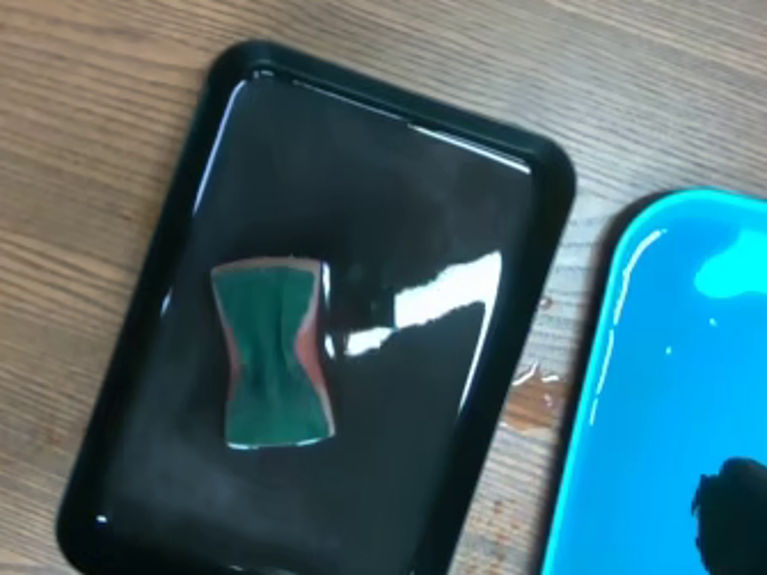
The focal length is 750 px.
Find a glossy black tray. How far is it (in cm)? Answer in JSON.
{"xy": [413, 413], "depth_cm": 39.2}
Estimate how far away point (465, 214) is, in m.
0.394
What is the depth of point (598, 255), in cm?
39.9
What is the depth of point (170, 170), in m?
0.396
